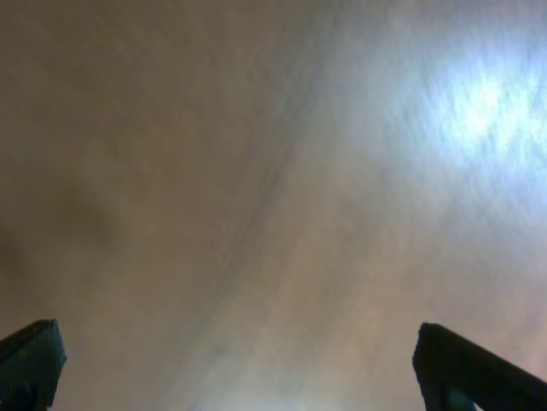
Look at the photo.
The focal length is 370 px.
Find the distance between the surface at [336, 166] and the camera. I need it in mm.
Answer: 210 mm
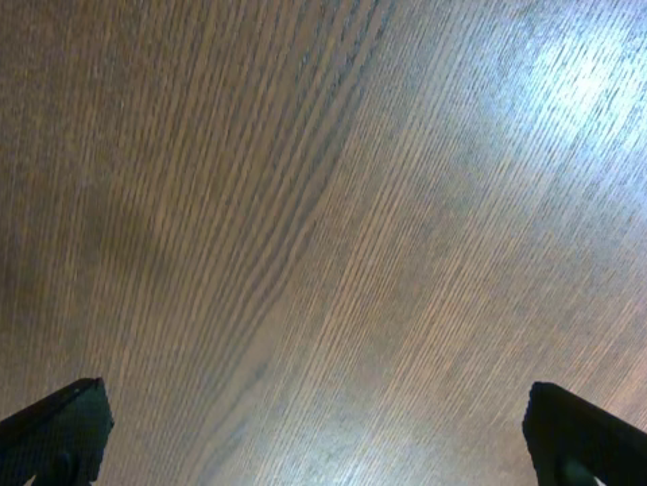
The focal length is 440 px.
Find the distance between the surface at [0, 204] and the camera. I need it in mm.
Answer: 166 mm
